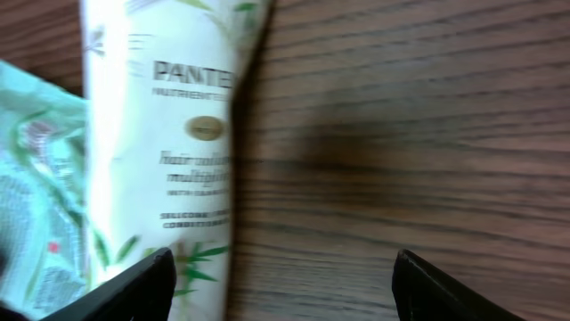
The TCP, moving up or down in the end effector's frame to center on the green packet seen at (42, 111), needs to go 0.04 meters up.
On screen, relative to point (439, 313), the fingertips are higher.
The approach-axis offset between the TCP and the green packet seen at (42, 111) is 0.05 meters.
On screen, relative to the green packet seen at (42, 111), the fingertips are lower.
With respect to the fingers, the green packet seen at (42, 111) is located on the left.
